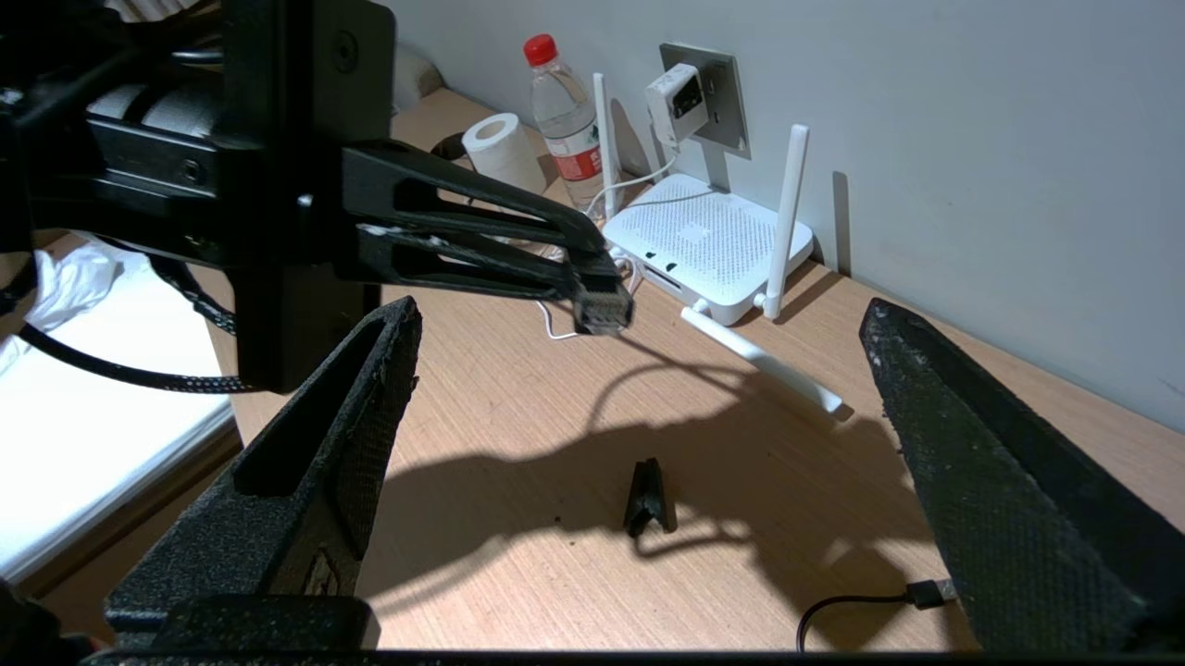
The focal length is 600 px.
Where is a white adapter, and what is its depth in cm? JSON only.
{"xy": [675, 101], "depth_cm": 53.6}
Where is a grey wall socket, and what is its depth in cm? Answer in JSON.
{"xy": [720, 104], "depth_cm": 54.4}
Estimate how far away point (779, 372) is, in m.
0.486
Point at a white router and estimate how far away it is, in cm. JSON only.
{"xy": [705, 242], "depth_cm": 56.7}
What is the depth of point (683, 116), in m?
0.551
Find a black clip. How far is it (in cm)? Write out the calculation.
Position in the image: (647, 500)
Opposite edges: (639, 461), (649, 522)
Span in the image = √((649 − 639)² + (522 − 461)²) = 62 px
Physical span ≈ 4.6 cm
Depth = focal length × physical span ÷ span in the image = 600 × 4.6 ÷ 62 = 44.5 cm
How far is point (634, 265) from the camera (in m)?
0.613
